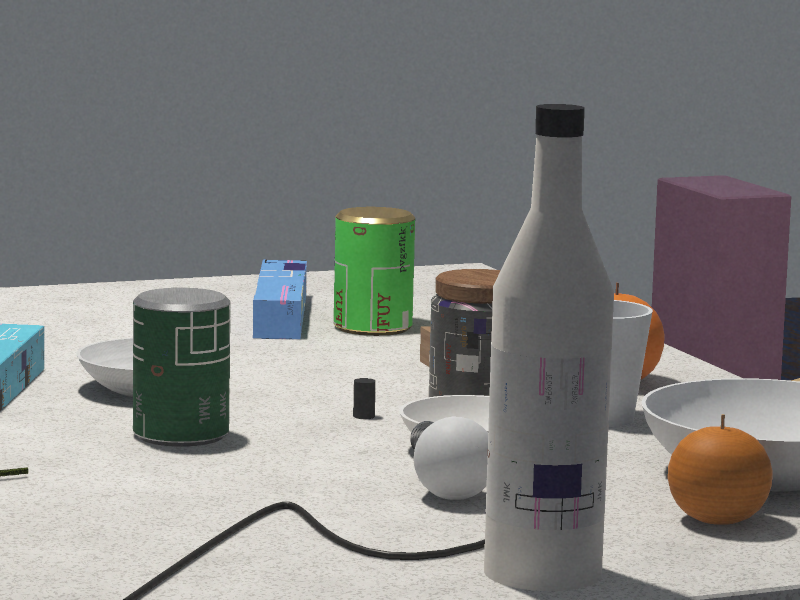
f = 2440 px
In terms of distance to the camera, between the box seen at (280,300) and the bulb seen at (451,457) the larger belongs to the box.
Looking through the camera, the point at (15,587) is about 1.5 m away.
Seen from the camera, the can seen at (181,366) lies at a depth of 1.8 m.
